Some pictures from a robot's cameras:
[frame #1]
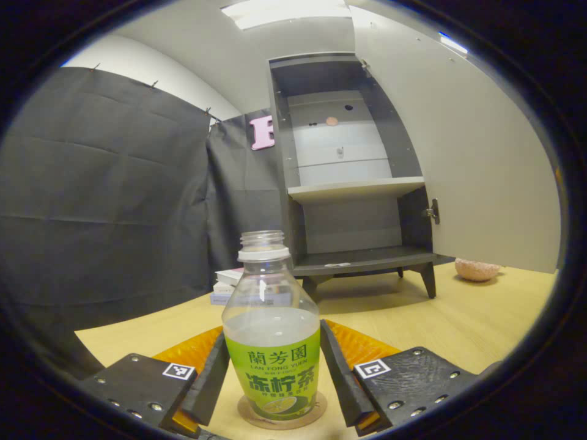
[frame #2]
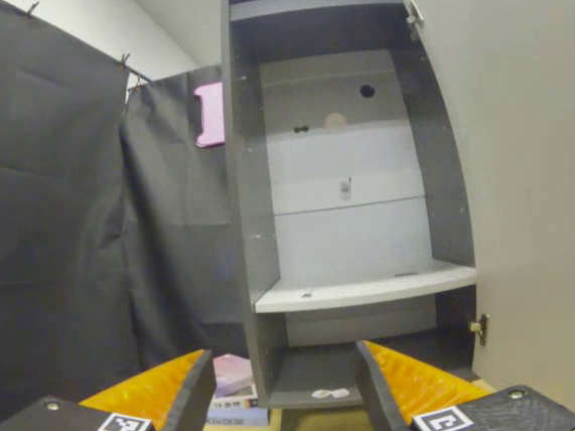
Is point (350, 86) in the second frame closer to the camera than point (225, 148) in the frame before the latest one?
Yes
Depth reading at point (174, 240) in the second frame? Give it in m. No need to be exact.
1.01 m
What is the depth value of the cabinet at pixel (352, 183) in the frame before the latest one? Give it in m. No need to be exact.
0.45 m
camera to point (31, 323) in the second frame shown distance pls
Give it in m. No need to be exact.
0.69 m
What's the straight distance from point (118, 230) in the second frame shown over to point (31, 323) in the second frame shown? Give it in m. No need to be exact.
0.50 m
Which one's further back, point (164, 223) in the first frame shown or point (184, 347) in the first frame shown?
Point (164, 223) in the first frame shown
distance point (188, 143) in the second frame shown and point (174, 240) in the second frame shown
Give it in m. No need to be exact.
0.40 m
